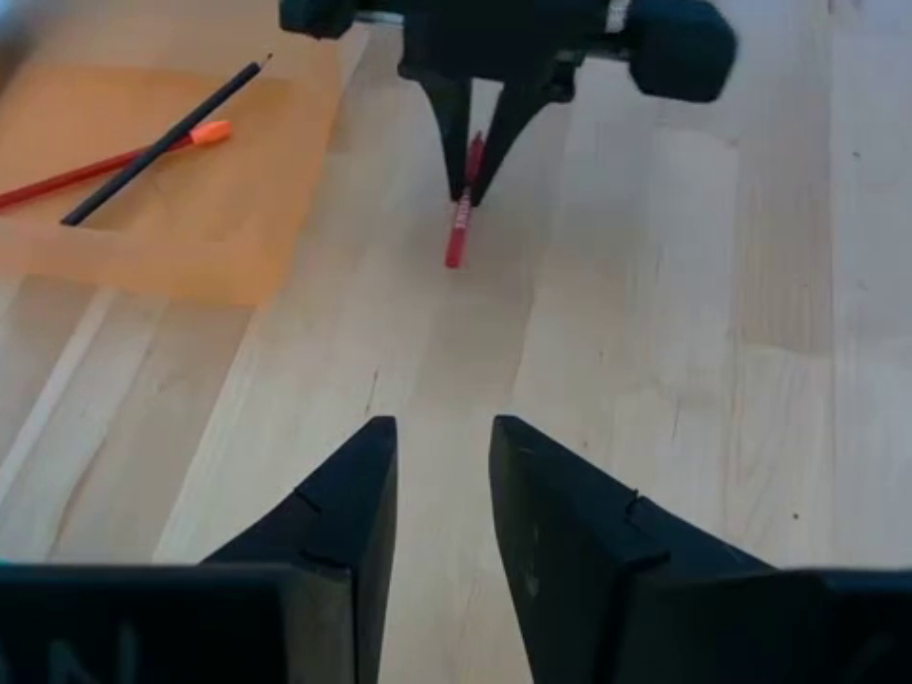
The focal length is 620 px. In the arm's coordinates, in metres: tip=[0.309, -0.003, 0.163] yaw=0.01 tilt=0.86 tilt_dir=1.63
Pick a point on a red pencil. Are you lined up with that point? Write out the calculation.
Red pencil: at (86, 175)
Going straight down, the gripper lands at: (437, 593)
Offset right in the picture ≈ -0.206 m
Offset up in the picture ≈ 0.240 m
Picture right, in the arm's axes = (cos(yaw), sin(yaw)) = (cos(0.01), sin(0.01)) = (1.000, 0.010)
Picture up, in the arm's axes = (-sin(yaw), cos(yaw)) = (-0.010, 1.000)
Move = offset right × picture right + offset up × picture up = -0.206 × (1.000, 0.010) + 0.240 × (-0.010, 1.000) = (-0.208, 0.238) m
Goal = tip + move = (0.309, -0.003) + (-0.208, 0.238) = (0.101, 0.235) m
Distance to move = √((-0.208)² + 0.238²) = 0.316 m
Lined up (within 0.02 m)? 0.316 ≥ 0.02, so no
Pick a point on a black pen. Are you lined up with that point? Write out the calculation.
Black pen: at (164, 139)
Going straight down, the gripper lands at: (437, 593)
Offset right in the picture ≈ -0.156 m
Offset up in the picture ≈ 0.259 m
Picture right, in the arm's axes = (cos(yaw), sin(yaw)) = (cos(0.01), sin(0.01)) = (1.000, 0.010)
Picture up, in the arm's axes = (-sin(yaw), cos(yaw)) = (-0.010, 1.000)
Move = offset right × picture right + offset up × picture up = -0.156 × (1.000, 0.010) + 0.259 × (-0.010, 1.000) = (-0.159, 0.257) m
Goal = tip + move = (0.309, -0.003) + (-0.159, 0.257) = (0.150, 0.254) m
Distance to move = √((-0.159)² + 0.257²) = 0.302 m
Lined up (within 0.02 m)? 0.302 ≥ 0.02, so no
